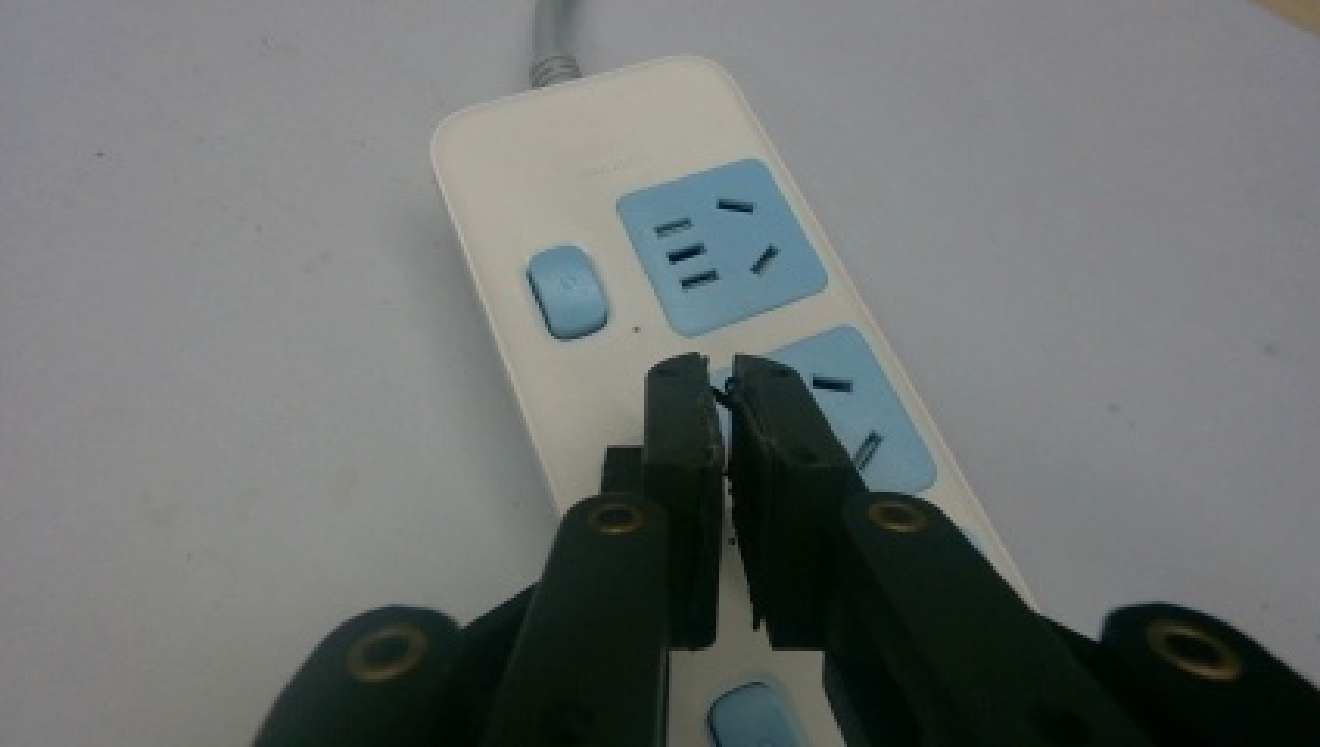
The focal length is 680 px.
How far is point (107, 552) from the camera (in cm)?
13.0
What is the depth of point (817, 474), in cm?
7.5
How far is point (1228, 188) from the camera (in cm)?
19.6
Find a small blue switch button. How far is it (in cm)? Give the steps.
Pixel: (565, 287)
Edges: (540, 303), (598, 280)
Span in the image = √((598 - 540)² + (303 - 280)²) = 62 px
Real span ≈ 1.2 cm
Distance from the camera = focal length × real span / span in the image = 680 × 1.2 / 62 = 13.2 cm
